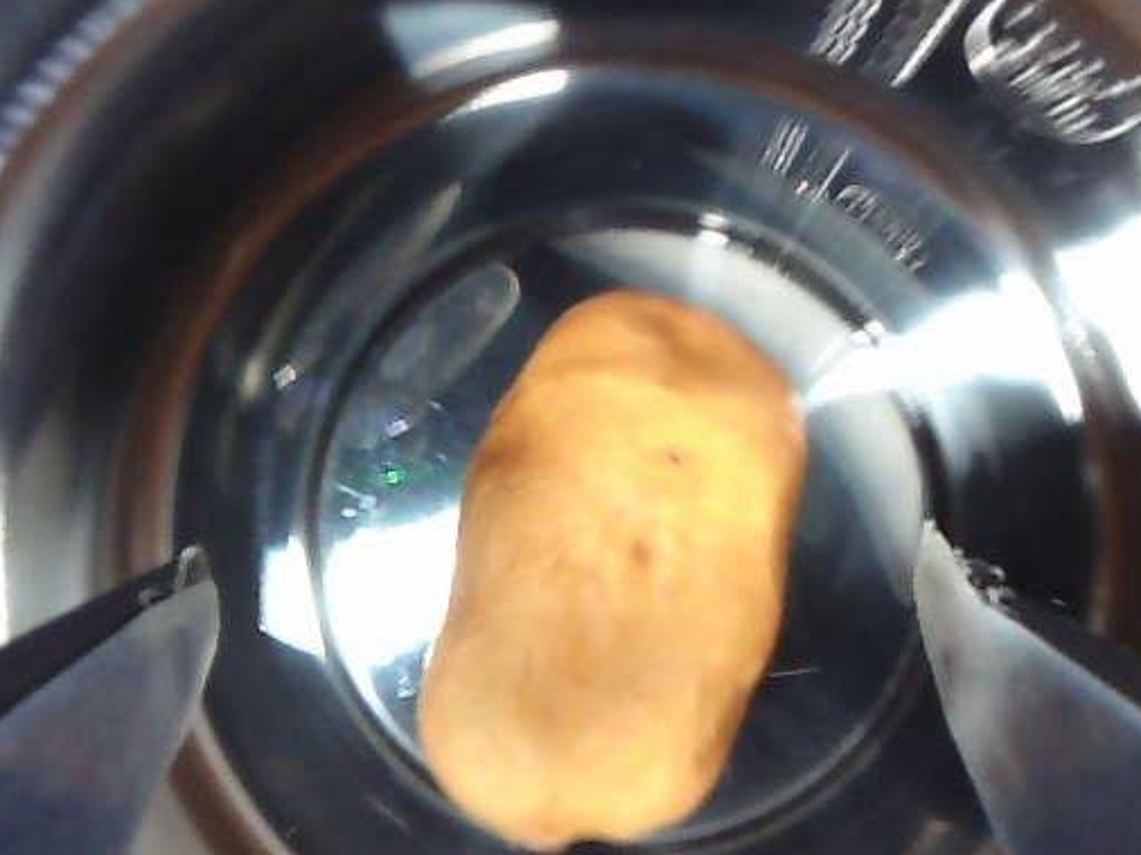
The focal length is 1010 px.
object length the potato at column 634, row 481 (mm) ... 86
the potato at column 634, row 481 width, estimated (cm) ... 5.3
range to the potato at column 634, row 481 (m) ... 0.154
